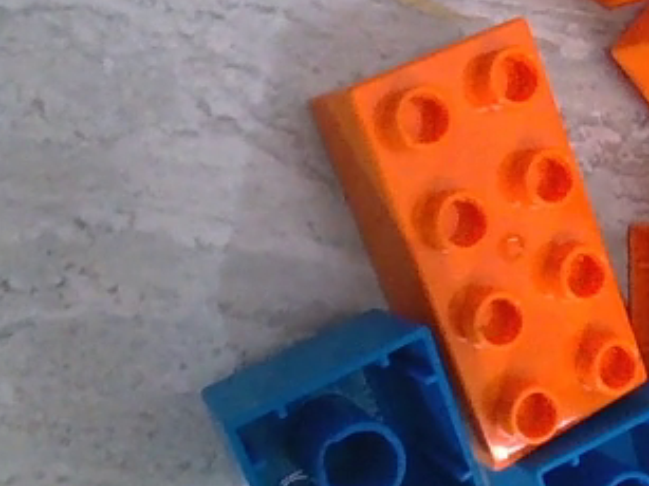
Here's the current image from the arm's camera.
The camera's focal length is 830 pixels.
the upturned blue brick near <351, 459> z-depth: 12.3 cm
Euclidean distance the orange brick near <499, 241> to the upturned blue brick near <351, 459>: 3.9 cm
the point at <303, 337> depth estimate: 13.7 cm
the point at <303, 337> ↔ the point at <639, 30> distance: 7.9 cm
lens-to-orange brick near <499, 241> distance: 12.5 cm
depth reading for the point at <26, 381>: 12.4 cm
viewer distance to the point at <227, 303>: 13.3 cm
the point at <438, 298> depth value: 12.3 cm
